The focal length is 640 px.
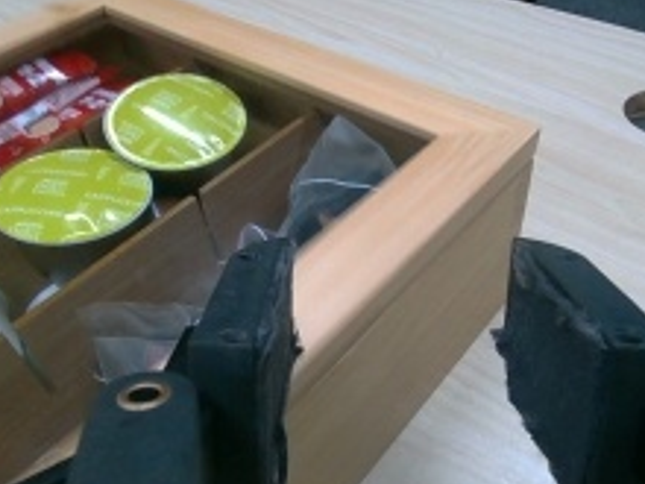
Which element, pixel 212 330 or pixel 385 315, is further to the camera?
pixel 385 315

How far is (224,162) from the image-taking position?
0.786 feet

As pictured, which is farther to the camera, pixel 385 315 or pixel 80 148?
pixel 80 148

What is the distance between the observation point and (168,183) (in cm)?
23.5

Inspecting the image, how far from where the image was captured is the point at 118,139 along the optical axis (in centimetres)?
23.8

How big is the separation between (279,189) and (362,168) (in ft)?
0.115

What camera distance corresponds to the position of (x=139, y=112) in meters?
0.247

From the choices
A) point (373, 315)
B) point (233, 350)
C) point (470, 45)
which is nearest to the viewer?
point (233, 350)

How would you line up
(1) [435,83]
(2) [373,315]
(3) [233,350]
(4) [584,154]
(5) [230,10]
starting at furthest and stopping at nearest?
(5) [230,10], (1) [435,83], (4) [584,154], (2) [373,315], (3) [233,350]

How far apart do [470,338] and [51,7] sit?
24.9cm

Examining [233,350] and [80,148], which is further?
[80,148]

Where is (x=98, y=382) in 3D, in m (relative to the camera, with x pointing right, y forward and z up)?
(-0.071, 0.204, -0.045)

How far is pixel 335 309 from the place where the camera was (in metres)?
0.158

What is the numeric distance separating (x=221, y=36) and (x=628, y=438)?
0.823 feet

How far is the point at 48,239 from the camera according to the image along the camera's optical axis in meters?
0.203

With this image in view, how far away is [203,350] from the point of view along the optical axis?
0.072 meters

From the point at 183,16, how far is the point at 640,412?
278 millimetres

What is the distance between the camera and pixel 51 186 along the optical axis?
0.221m

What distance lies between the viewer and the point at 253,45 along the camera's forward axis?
0.272 m

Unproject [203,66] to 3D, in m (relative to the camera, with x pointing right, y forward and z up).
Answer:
(-0.053, 0.286, 0.078)

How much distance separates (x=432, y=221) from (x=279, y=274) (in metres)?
0.096

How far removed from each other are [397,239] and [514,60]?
0.273 meters

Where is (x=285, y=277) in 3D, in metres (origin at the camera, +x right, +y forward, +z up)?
(-0.005, 0.090, -0.005)
